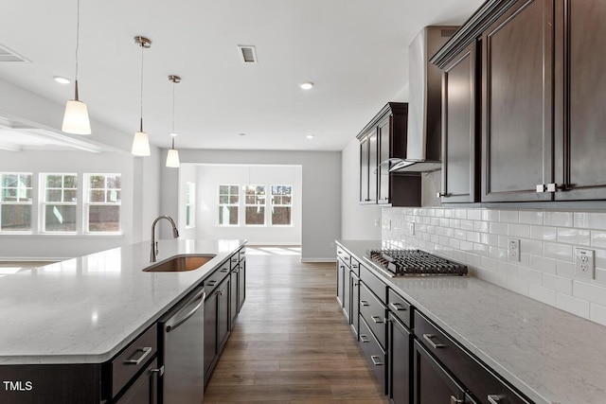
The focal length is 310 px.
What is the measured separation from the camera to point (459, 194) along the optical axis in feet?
5.71

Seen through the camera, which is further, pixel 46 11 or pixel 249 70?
pixel 249 70

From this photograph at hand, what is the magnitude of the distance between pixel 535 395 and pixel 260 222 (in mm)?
9973

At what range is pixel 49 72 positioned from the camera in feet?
10.7

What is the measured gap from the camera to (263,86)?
357cm

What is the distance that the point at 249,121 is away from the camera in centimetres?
509

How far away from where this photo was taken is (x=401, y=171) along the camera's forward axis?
9.80 feet

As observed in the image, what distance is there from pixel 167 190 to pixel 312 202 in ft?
11.5

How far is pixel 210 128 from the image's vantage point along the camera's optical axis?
18.1 ft

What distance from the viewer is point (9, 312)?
1294 mm

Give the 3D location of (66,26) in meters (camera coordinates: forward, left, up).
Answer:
(2.38, 1.81, 1.34)

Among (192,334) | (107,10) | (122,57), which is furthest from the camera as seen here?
(122,57)

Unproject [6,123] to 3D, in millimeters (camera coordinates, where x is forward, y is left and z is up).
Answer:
(4883, 4660, 1234)

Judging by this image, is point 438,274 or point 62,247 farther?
point 62,247

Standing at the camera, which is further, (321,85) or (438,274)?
(321,85)

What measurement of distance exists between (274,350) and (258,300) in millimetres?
1545

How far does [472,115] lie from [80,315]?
205 centimetres

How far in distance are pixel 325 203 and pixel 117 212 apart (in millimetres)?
5178

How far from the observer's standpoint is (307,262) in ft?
24.3

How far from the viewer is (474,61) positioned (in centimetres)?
161

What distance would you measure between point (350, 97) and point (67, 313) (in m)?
3.56

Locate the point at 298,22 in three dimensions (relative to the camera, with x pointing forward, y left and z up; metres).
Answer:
(2.30, 0.03, 1.33)

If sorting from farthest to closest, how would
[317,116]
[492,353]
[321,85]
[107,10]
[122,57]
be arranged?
[317,116]
[321,85]
[122,57]
[107,10]
[492,353]
